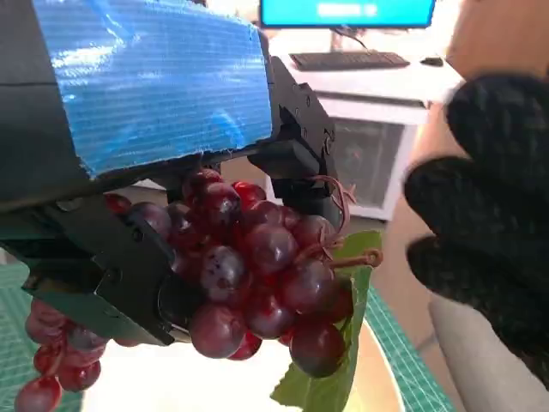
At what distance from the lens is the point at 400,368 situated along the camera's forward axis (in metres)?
0.324

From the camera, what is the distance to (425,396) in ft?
0.988

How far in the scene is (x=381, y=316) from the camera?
37.4cm

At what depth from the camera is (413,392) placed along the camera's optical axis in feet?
0.997

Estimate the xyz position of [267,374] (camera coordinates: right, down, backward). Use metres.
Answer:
(-0.006, 0.154, -0.310)

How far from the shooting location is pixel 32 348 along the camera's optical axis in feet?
1.062

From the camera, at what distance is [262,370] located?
12.37 inches

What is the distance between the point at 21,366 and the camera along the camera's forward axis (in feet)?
1.014

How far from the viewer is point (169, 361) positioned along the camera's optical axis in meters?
0.314

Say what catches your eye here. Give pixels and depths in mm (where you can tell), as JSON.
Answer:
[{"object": "plate", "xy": [214, 381], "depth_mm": 303}, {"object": "green leaf", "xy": [330, 391]}, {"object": "curled brown stem", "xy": [352, 260]}]
